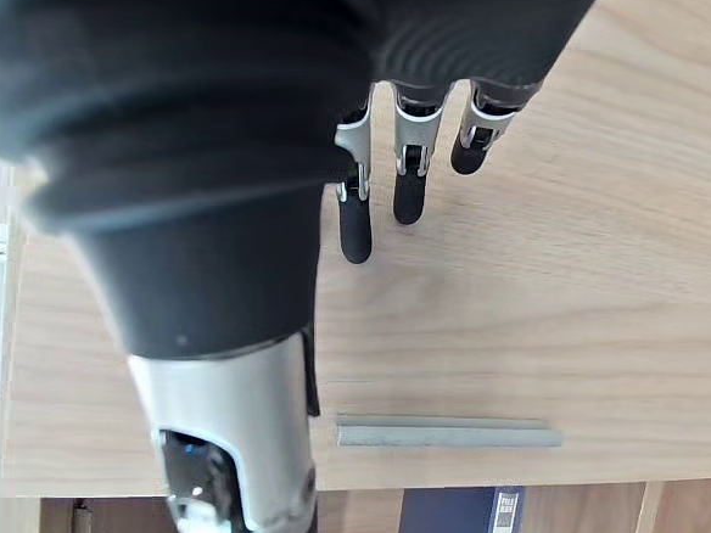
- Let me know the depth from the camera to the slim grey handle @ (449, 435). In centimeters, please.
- about 19.7 centimeters
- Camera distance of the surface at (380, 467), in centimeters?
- about 19.5 centimeters
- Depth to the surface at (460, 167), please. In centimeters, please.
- about 16.4 centimeters
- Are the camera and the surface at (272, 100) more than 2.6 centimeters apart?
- yes
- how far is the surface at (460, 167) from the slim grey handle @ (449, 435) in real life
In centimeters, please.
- about 14.1 centimeters
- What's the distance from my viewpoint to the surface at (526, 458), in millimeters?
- about 216 millimeters
